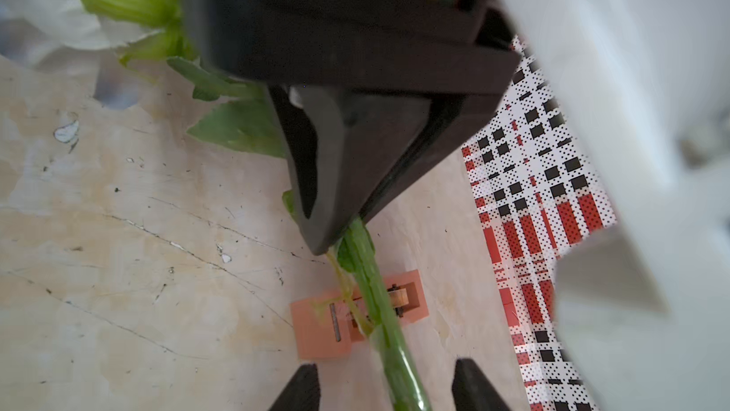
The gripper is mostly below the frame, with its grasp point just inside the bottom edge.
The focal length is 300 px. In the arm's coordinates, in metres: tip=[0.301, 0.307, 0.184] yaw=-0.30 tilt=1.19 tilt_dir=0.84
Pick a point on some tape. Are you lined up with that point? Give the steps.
Tape: at (318, 329)
Spot straight below the gripper: (198, 396)
Gap right in the picture ≈ 0.063 m
Gap up in the picture ≈ 0.044 m
Picture right, in the arm's axes = (cos(yaw), sin(yaw)) = (cos(-0.30), sin(-0.30)) = (0.955, -0.296)
Picture up, in the arm's axes = (-sin(yaw), cos(yaw)) = (0.296, 0.955)
Move = gap right · picture right + gap up · picture up = 0.063 · (0.955, -0.296) + 0.044 · (0.296, 0.955) = (0.073, 0.023) m
Target = tip + move = (0.301, 0.307) + (0.073, 0.023) = (0.374, 0.330) m
Distance to move = √(0.073² + 0.023²) = 0.077 m
Lined up (within 0.02 m)? 0.077 ≥ 0.02, so no
